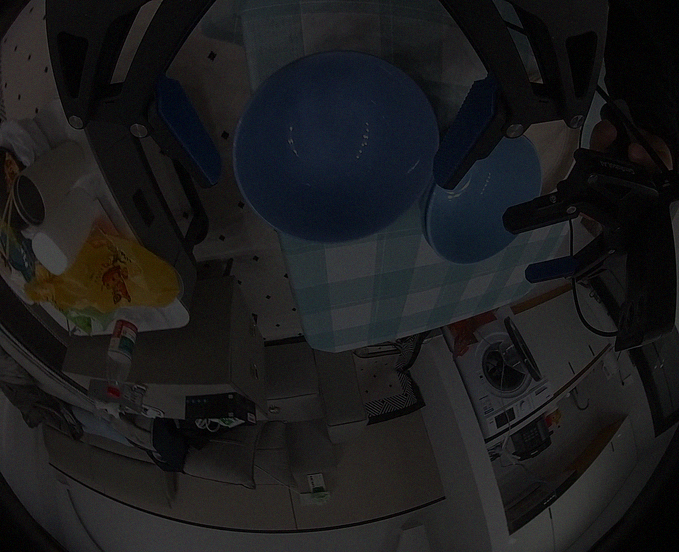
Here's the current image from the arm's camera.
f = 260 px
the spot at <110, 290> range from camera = 41 cm
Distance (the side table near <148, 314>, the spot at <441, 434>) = 173 cm
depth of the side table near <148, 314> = 53 cm
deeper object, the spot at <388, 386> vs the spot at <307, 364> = the spot at <388, 386>
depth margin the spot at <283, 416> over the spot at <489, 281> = 77 cm
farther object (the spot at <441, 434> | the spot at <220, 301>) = the spot at <441, 434>
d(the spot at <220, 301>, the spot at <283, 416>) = 97 cm
